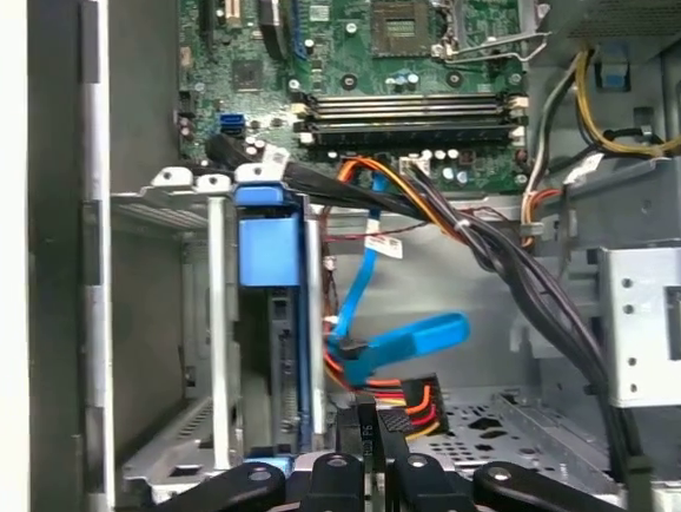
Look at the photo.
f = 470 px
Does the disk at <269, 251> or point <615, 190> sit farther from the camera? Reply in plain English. The more distant is point <615, 190>.
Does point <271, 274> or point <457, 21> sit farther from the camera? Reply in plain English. The more distant is point <457, 21>.
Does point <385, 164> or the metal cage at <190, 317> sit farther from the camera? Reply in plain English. The more distant is the metal cage at <190, 317>.
